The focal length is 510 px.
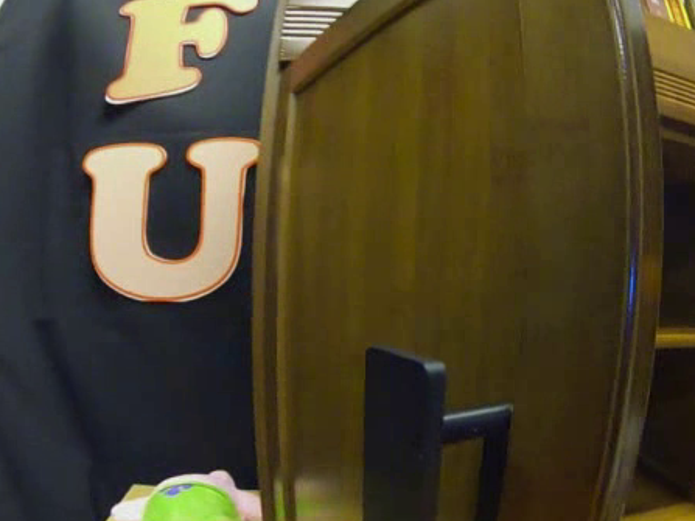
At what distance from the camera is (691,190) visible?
22.62 inches

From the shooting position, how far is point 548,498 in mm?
118

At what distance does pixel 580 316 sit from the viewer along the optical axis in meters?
0.12

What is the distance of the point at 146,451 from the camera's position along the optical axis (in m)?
0.86

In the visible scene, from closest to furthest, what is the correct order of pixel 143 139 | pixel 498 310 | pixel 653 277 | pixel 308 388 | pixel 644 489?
pixel 653 277 < pixel 498 310 < pixel 308 388 < pixel 644 489 < pixel 143 139

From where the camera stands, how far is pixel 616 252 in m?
0.11

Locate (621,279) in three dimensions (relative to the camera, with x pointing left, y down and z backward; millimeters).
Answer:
(-66, 3, -107)

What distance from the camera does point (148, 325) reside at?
0.86m

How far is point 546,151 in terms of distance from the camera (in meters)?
0.13

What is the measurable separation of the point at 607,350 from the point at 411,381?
5.0cm

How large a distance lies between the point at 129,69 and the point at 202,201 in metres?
0.37

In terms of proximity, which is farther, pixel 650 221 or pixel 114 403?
pixel 114 403

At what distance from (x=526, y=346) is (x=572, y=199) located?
0.163ft

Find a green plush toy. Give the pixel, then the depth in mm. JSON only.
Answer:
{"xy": [192, 517], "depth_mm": 578}

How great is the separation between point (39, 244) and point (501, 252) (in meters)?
0.99

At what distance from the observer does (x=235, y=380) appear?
86.9 centimetres

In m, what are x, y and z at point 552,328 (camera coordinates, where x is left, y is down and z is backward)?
(-0.056, 0.020, -0.127)

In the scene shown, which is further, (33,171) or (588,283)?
(33,171)
